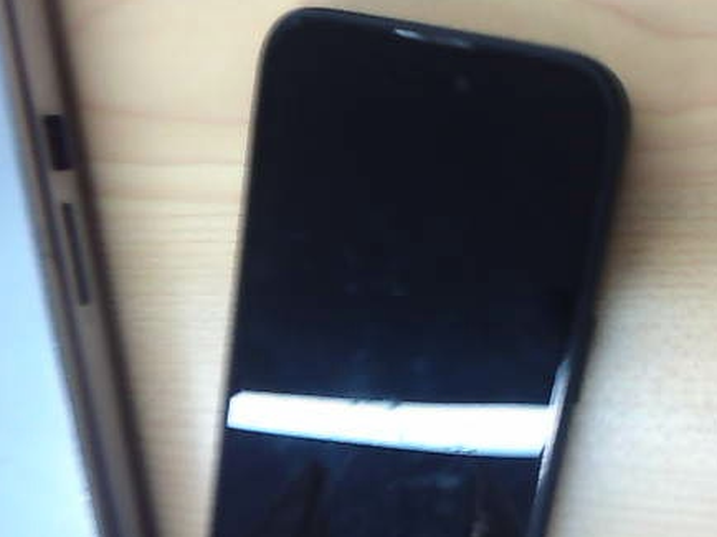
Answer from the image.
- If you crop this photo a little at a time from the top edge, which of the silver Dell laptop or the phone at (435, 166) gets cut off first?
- The phone
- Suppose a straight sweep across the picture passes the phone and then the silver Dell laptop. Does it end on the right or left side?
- Left
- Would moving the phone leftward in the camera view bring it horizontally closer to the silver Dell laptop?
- Yes
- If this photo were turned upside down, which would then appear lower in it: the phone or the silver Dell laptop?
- The phone
